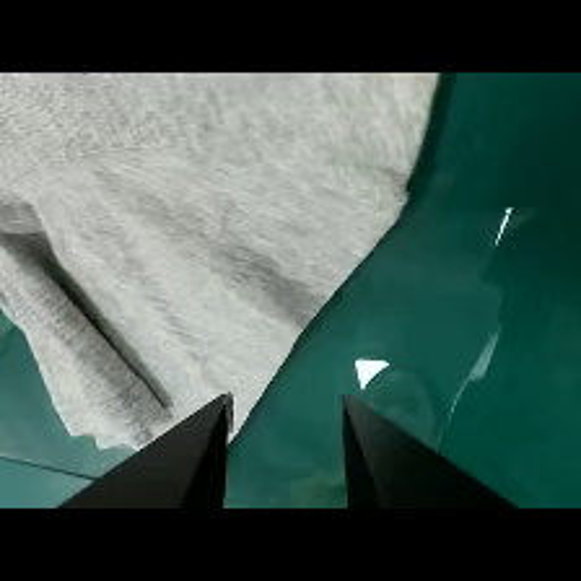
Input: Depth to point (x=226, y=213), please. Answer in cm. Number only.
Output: 20
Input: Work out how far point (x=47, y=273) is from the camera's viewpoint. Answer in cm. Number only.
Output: 26
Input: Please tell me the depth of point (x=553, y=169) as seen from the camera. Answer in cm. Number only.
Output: 16
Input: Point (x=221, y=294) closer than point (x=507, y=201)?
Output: no
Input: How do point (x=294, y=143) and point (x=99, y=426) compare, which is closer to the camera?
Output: point (x=294, y=143)
